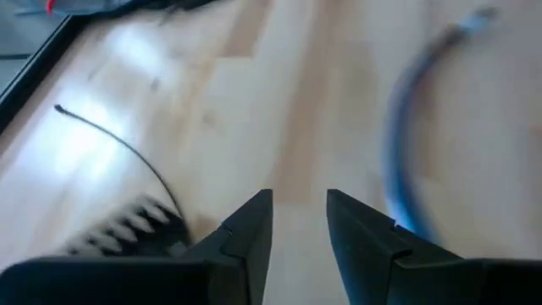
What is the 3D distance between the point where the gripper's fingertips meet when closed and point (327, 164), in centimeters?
11.8

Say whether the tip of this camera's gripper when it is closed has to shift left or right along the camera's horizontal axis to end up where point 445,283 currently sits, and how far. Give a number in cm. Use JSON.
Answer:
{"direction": "right", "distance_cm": 1.7}

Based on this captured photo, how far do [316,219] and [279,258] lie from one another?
39 millimetres

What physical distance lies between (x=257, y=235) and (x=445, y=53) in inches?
10.45

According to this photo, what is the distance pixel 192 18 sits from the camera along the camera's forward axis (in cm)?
38.2

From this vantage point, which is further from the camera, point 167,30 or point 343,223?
point 167,30

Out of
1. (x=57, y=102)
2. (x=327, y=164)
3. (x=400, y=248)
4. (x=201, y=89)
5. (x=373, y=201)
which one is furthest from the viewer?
(x=57, y=102)

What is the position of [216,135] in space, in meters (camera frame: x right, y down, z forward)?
(-0.055, -0.019, 0.266)

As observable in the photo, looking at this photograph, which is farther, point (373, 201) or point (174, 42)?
point (174, 42)

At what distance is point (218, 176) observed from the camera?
0.242 metres

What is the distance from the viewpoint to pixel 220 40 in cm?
34.0

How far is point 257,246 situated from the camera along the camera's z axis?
0.066 m

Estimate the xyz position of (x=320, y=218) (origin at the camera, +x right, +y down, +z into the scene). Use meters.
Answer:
(0.035, 0.046, 0.202)

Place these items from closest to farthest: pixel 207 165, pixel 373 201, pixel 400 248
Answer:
1. pixel 400 248
2. pixel 373 201
3. pixel 207 165

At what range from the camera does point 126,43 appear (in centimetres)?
39.3

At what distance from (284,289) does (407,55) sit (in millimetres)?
231

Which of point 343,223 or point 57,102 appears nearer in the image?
point 343,223

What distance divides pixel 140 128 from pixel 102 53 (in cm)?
18.4

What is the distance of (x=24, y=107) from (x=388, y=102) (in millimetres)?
464

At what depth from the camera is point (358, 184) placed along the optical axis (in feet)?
0.682

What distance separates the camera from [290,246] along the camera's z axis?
0.648 feet

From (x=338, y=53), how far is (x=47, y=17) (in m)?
0.490

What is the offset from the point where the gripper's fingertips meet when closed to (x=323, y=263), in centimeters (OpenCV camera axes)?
(2.4, 5.5, 7.7)

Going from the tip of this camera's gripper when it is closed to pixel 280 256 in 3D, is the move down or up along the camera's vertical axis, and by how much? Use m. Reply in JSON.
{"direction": "down", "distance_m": 0.053}

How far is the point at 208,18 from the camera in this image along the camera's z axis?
0.372m

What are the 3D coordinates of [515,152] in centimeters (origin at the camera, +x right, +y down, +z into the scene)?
(17.1, -0.1, 19.1)

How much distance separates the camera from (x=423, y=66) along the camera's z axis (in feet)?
0.807
